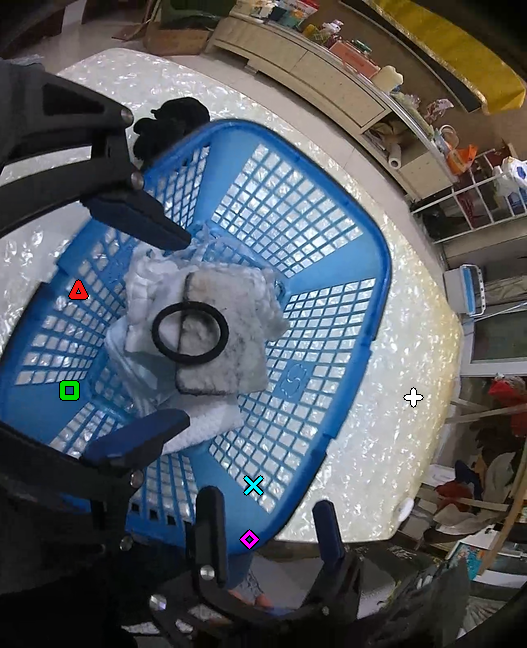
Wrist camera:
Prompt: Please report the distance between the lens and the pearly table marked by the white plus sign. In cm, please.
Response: 38.7 cm

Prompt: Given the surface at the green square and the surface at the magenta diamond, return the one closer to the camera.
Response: the surface at the magenta diamond

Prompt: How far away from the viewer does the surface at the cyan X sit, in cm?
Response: 15.2 cm

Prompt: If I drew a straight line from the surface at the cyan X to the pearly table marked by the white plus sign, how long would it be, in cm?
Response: 38.1 cm

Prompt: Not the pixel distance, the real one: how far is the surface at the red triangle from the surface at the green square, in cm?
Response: 9.0 cm

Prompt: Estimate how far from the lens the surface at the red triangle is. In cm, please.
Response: 10.9 cm

